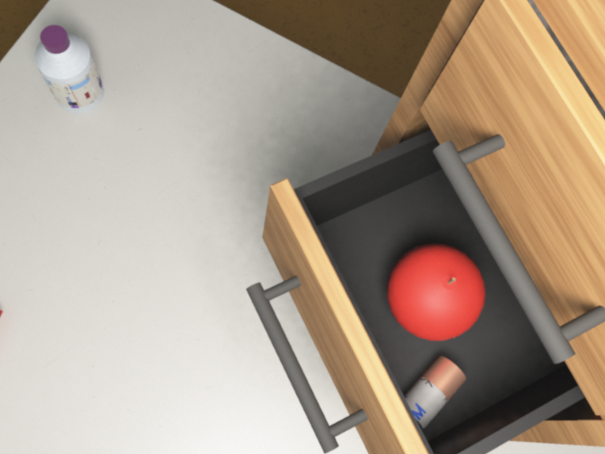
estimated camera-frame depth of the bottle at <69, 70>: 773 millimetres
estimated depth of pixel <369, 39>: 1677 millimetres
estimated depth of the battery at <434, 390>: 476 millimetres
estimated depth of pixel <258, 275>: 825 millimetres
